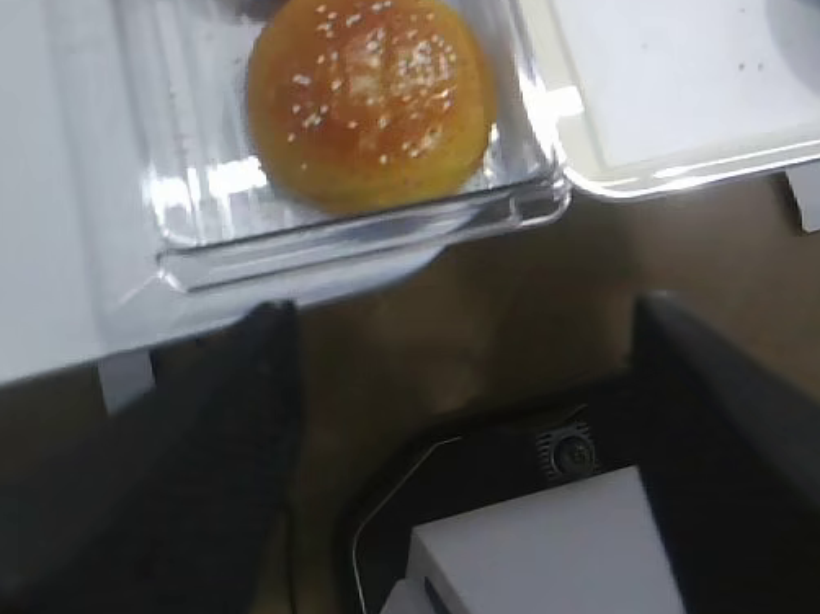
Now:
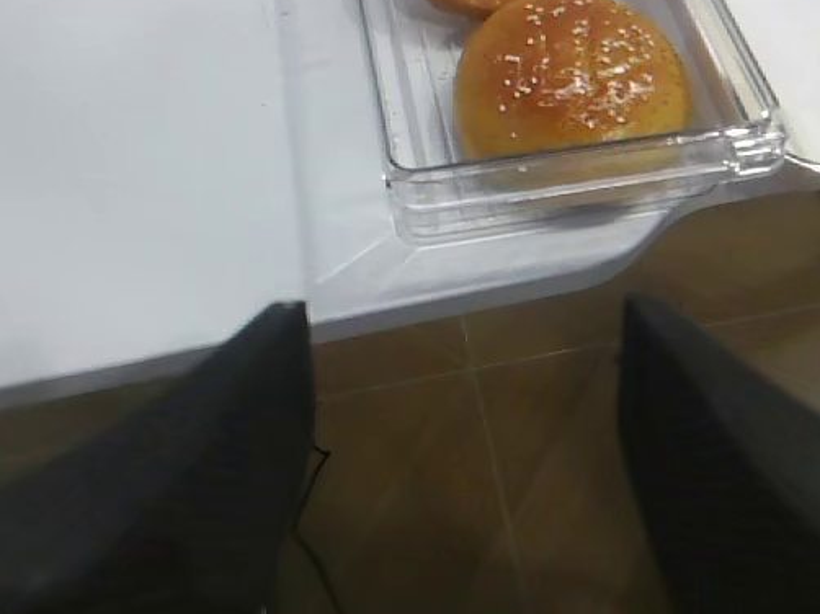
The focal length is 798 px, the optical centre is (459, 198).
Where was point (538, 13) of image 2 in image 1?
[330, 21]
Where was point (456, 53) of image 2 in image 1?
[249, 35]
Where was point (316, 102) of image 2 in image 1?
[91, 93]
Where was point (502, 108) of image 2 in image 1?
[290, 138]
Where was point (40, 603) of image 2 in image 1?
on the gripper
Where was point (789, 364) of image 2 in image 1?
hidden
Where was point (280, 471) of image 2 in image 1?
on the gripper
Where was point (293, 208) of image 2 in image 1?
[72, 229]
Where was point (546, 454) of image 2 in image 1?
hidden
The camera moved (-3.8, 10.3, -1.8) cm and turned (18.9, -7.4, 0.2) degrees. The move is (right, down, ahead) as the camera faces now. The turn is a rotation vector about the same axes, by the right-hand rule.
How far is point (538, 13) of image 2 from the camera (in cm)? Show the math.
Same point in image 1: (330, 21)
Lens distortion: small
Without the rotation = (330, 21) rotated by (-18.9, 7.4, -0.2) degrees = (436, 289)
Parallax in y = 289 − 13 = 276 px
Pixels from centre = 289 − 198 = 91 px
Depth = (focal length × move down − pixels from centre × move ahead) / parallax = (798 × 10.3 − 91 × (-1.8)) / 276 = (8219.4 − (-163.8)) / 276 = 8383.2 / 276 = 30.4 cm
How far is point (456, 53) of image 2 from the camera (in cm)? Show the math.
Same point in image 1: (249, 35)
Lens distortion: small
Without the rotation = (249, 35) rotated by (-18.9, 7.4, -0.2) degrees = (359, 303)
Parallax in y = 303 − 53 = 250 px
Pixels from centre = 303 − 198 = 105 px
Depth = (focal length × move down − pixels from centre × move ahead) / parallax = (798 × 10.3 − 105 × (-1.8)) / 250 = (8219.4 − (-189)) / 250 = 8408.4 / 250 = 33.6 cm
